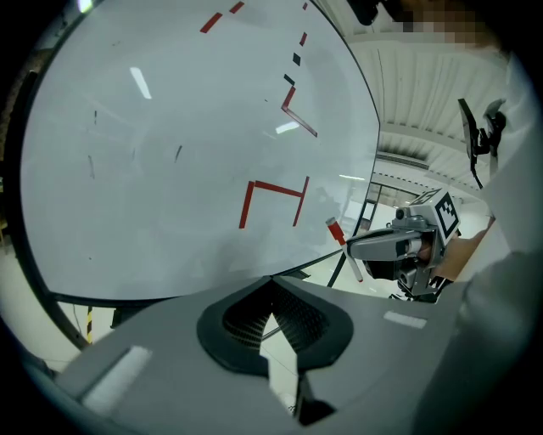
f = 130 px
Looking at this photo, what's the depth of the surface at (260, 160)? About 0.198 m
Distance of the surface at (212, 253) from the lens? About 0.196 m
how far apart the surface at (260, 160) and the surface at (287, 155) About 0.060 m
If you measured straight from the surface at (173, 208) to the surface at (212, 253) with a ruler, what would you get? About 0.095 m
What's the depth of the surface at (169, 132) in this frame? About 0.109 m
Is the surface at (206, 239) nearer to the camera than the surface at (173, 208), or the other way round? The surface at (173, 208)
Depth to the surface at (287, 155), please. About 0.227 m
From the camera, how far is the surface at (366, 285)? About 2.076 m
